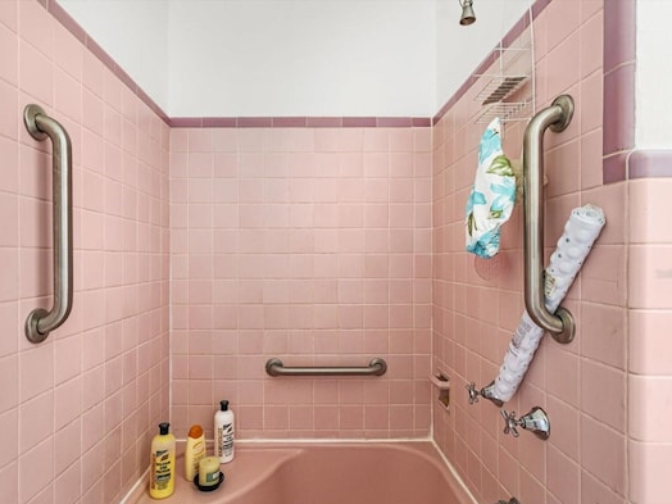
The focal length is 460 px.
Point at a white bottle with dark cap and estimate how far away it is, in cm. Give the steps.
Location: (223, 432)
Endpoints: (223, 399), (223, 463)
Size in the image = 463 - 399 = 64 px
Real size ≈ 21.2 cm
Depth = focal length × real size / size in the image = 460 × 21.2 / 64 = 152.4 cm
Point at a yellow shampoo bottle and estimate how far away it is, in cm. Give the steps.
Location: (163, 463)
Endpoints: (160, 498), (166, 422)
Size in the image = √((166 - 160)² + (498 - 422)²) = 76 px
Real size ≈ 22.0 cm
Depth = focal length × real size / size in the image = 460 × 22.0 / 76 = 133.2 cm
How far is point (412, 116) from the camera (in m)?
1.595
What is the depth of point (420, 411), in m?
1.604
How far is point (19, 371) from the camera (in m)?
0.887
